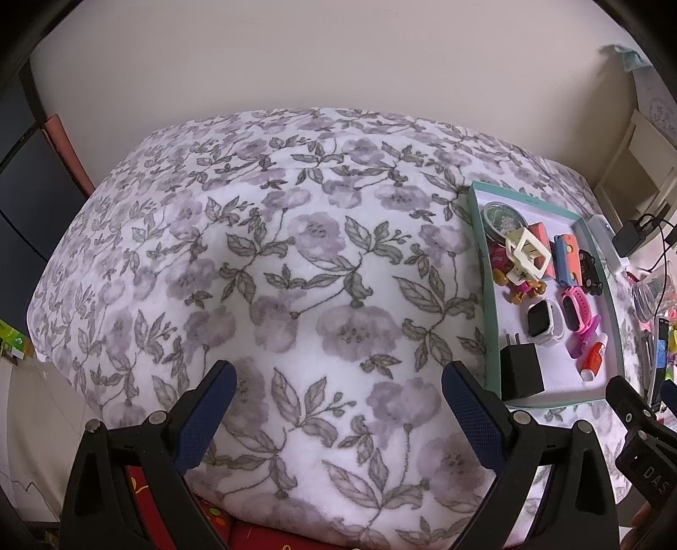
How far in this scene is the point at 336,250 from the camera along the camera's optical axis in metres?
0.29

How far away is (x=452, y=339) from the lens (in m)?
0.24

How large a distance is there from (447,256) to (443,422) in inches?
7.17

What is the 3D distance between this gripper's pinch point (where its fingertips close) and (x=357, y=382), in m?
0.11

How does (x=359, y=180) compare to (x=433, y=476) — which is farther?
(x=359, y=180)

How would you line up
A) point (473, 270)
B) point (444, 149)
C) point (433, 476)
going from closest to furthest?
1. point (433, 476)
2. point (473, 270)
3. point (444, 149)

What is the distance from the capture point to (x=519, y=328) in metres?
0.23

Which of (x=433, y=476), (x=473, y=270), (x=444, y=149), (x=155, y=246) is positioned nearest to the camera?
(x=433, y=476)

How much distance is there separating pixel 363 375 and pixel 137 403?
0.26 m

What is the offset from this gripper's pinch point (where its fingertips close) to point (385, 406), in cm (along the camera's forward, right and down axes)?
(8.1, 4.2, 6.7)

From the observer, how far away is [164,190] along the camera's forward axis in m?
0.38

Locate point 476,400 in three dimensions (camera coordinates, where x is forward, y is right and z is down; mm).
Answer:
(80, 51, 40)

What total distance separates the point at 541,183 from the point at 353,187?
369mm

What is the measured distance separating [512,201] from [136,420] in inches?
22.64

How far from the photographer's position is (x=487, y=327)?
0.23 metres

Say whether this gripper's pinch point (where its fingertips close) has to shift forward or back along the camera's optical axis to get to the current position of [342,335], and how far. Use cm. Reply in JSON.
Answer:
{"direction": "forward", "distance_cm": 11.5}

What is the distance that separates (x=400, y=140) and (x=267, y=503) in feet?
1.76

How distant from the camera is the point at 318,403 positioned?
21.6cm

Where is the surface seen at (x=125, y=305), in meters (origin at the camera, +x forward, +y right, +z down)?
(0.270, -0.291, 0.020)

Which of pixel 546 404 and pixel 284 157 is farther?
pixel 284 157

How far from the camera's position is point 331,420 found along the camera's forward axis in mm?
208

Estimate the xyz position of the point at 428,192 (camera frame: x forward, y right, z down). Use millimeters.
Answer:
(334, 129, -139)

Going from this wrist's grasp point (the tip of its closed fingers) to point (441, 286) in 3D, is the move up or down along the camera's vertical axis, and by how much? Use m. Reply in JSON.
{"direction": "up", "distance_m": 0.039}

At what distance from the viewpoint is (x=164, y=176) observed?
410 mm

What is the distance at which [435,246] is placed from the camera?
0.29m

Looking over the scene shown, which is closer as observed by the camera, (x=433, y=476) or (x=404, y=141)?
(x=433, y=476)

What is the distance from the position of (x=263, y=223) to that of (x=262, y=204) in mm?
37
